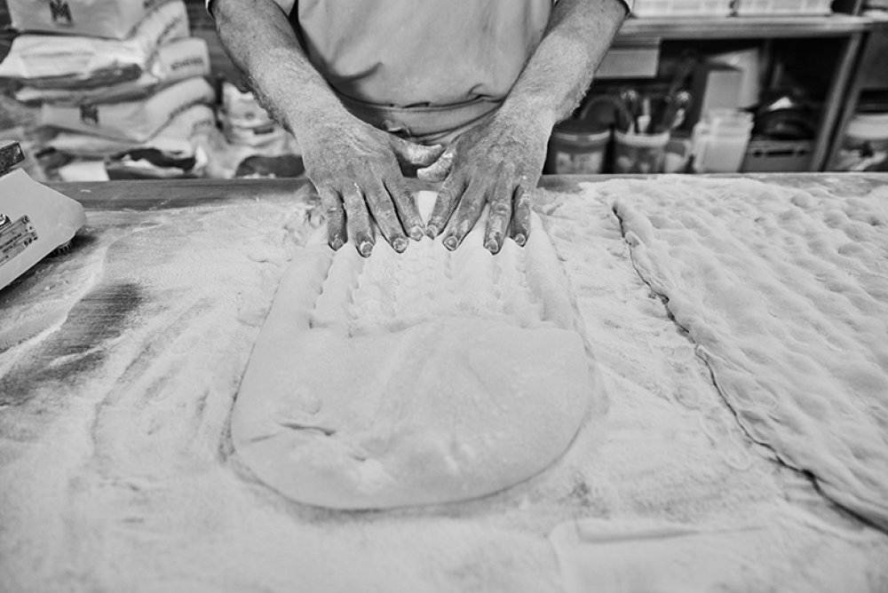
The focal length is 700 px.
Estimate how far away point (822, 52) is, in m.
1.592
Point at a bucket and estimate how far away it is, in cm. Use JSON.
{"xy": [576, 150], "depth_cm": 156.2}
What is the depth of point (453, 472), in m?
0.630
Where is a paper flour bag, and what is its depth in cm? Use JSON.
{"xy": [145, 85], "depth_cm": 140.4}
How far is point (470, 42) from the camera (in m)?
0.992
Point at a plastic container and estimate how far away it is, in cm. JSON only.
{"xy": [777, 156], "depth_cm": 165.7}
